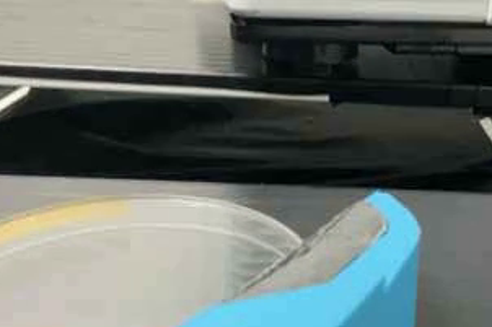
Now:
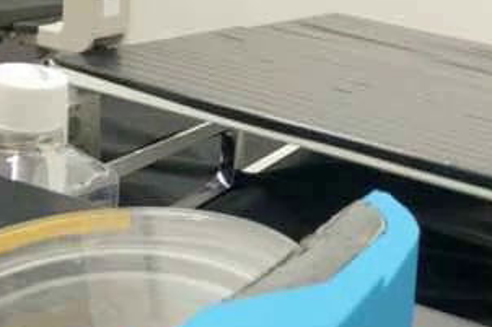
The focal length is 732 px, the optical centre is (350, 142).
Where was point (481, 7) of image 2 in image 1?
out of view
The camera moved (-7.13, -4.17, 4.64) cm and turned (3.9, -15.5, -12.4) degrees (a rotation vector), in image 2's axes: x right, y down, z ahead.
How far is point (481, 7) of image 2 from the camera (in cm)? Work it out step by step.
In image 1: out of view, so can't triangulate
Depth by eye ≈ 114.5 cm
